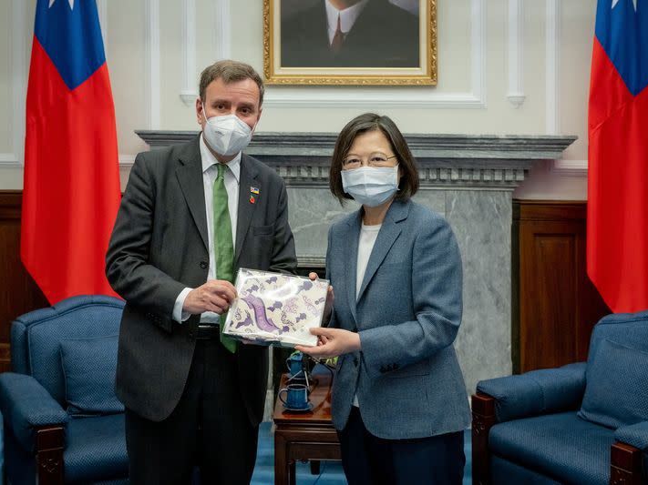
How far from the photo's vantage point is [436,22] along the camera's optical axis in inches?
163

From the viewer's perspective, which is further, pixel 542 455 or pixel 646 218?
pixel 646 218

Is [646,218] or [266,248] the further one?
[646,218]

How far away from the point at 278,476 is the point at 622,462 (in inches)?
48.5

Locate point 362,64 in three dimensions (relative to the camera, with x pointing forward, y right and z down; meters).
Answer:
(4.17, 0.24, -1.10)

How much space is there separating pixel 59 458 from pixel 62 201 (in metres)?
1.89

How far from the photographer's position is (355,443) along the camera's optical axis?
1.68 m

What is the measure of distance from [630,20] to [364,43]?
1.53m

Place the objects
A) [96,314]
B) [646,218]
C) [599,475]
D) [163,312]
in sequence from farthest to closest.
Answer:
[646,218] > [96,314] > [599,475] > [163,312]

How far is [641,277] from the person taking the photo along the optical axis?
3.79 m

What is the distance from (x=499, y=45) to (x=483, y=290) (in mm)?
1518

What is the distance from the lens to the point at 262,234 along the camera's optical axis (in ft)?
5.74

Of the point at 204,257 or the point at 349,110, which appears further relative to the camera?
the point at 349,110

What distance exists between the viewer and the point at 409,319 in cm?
164

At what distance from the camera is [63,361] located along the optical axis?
2890 millimetres

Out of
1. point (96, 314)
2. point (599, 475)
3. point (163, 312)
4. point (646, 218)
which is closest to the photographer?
point (163, 312)

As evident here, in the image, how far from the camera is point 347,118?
13.8 ft

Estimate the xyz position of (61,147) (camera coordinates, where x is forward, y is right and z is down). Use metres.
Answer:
(3.88, -1.51, -0.55)

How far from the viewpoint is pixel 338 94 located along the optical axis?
419cm

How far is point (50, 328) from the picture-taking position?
2.98 m

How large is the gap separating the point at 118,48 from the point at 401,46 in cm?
177

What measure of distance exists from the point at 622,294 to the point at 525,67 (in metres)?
1.49

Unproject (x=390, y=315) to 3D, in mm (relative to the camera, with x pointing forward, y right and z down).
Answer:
(1631, 161, 176)
